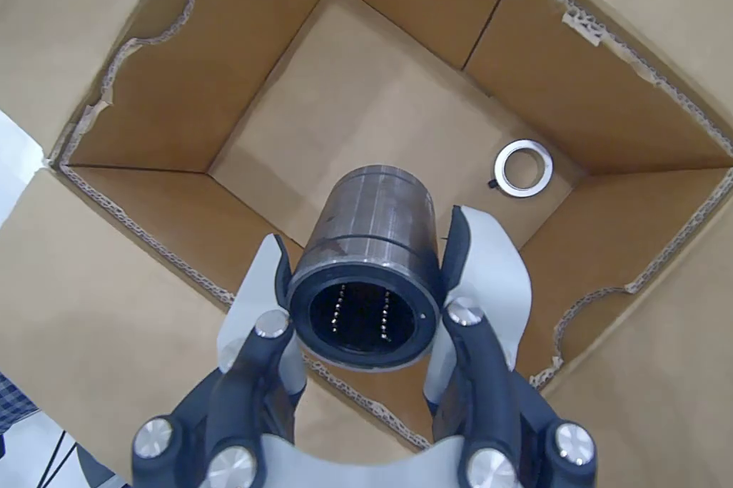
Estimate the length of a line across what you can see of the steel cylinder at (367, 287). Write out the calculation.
True span ~ 7.8 cm
Endpoints: (343, 368), (404, 171)
Apparent span = sqrt((404 - 343)**2 + (368 - 171)**2) = 206 px
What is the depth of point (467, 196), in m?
0.32
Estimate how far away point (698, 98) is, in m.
0.15
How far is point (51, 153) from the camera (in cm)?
18.4
